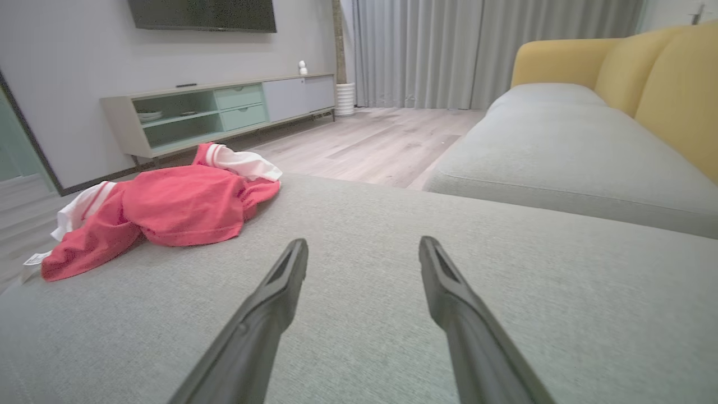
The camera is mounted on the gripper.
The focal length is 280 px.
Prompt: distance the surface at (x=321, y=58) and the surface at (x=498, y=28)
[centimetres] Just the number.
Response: 202

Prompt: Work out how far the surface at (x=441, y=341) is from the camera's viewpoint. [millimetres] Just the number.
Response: 198

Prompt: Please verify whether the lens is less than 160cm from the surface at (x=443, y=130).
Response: no

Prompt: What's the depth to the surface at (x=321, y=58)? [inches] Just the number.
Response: 129

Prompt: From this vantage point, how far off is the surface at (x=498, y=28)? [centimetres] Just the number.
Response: 298

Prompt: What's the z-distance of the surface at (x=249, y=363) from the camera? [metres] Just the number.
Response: 0.06

